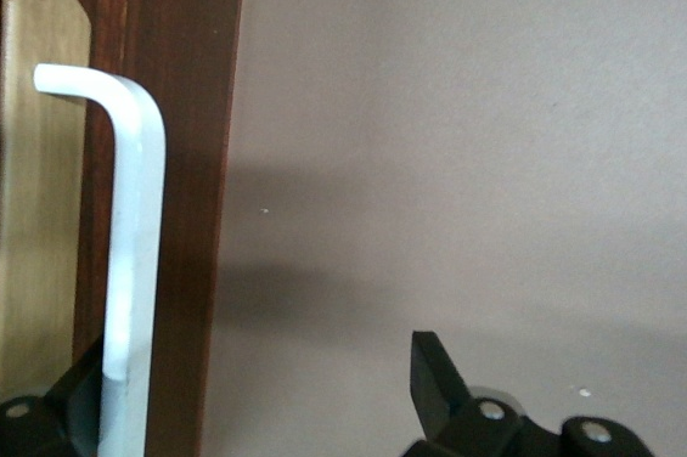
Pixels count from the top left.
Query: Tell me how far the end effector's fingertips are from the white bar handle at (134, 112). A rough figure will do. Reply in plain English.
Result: The distance separating the white bar handle at (134, 112) from the fingertips is 10 centimeters.
